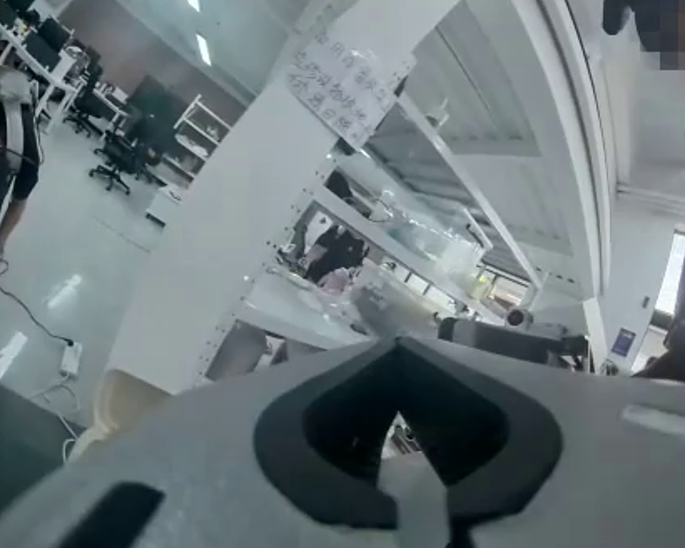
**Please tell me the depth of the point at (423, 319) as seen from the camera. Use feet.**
About 4.0 feet.

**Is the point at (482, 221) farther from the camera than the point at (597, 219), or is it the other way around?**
That would be the point at (597, 219).

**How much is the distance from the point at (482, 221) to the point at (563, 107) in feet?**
That's roughly 3.1 feet.

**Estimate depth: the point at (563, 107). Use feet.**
Depth: 3.1 feet.

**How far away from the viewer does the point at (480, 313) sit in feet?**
Maybe 4.4 feet.

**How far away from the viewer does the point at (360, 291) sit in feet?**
Roughly 5.0 feet from the viewpoint.

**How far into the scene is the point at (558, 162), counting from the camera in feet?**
I'd say 4.2 feet.

